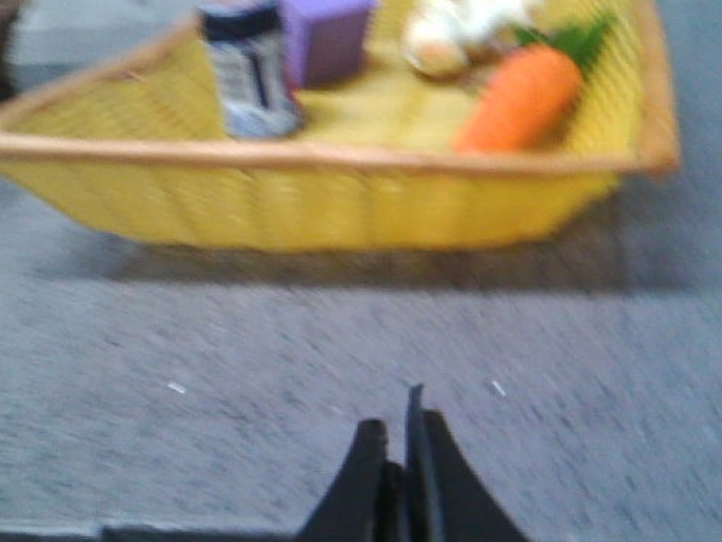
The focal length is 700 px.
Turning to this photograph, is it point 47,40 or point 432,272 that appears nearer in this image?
point 432,272

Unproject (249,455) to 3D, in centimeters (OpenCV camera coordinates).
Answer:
(-3.6, 5.9, 22.8)

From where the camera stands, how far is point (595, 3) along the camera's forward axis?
0.50m

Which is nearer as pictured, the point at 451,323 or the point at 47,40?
the point at 451,323

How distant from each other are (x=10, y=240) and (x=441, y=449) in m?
0.34

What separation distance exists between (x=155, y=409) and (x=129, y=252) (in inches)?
4.73

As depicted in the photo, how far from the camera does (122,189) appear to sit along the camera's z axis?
11.53 inches

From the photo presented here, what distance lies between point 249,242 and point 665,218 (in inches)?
7.50

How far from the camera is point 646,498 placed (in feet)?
0.65

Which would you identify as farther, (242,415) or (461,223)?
(461,223)

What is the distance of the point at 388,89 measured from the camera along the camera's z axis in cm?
49.4

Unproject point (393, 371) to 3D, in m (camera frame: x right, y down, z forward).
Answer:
(0.012, 0.036, 0.253)

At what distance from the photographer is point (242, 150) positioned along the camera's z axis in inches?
10.30

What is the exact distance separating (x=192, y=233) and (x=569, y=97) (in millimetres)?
208

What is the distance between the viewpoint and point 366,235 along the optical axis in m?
0.30

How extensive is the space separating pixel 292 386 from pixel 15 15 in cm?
48.1

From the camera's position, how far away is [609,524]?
191mm

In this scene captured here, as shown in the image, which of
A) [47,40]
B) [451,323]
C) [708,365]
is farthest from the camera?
[47,40]

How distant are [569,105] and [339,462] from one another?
0.836 ft

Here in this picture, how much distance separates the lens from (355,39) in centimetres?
49.6

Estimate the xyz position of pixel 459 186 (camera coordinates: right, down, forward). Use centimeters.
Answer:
(3.6, -3.1, 25.7)

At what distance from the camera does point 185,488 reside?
21.9cm

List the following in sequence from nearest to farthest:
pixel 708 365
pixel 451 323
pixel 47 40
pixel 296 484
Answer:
pixel 296 484 → pixel 708 365 → pixel 451 323 → pixel 47 40
